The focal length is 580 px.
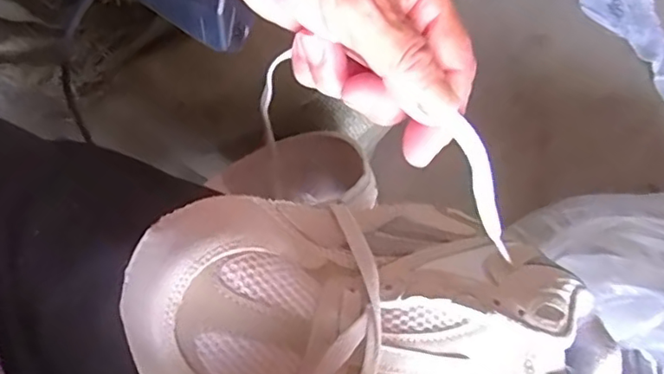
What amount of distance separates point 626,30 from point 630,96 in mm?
102

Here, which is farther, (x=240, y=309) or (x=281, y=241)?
(x=281, y=241)

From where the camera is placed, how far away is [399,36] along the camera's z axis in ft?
0.679

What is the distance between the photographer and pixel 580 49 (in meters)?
0.852

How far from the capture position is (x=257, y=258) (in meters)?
0.244

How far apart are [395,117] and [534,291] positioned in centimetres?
10.4

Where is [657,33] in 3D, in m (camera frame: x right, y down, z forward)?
(0.471, -0.223, 0.835)

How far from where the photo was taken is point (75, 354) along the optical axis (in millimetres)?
250

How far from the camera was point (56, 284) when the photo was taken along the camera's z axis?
0.792 feet

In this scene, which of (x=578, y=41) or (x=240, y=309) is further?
(x=578, y=41)

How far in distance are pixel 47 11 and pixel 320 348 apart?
21.51 inches

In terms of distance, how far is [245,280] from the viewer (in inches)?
9.33

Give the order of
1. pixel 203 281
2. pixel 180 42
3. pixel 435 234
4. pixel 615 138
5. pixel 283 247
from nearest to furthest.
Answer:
pixel 203 281 → pixel 283 247 → pixel 435 234 → pixel 180 42 → pixel 615 138

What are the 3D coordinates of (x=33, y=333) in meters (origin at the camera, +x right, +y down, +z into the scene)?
(-0.123, 0.060, 0.240)

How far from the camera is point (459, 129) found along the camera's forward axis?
22.6cm

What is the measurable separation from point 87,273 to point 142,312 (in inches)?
1.25

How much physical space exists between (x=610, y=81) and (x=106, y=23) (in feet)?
2.205

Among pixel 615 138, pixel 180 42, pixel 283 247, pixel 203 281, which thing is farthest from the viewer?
pixel 615 138

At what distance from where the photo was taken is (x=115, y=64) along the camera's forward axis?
609 mm

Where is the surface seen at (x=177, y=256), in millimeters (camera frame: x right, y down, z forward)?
(-62, 28, 233)

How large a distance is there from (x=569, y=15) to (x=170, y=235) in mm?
805

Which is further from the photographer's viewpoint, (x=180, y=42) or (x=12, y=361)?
(x=180, y=42)

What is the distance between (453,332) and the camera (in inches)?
9.87
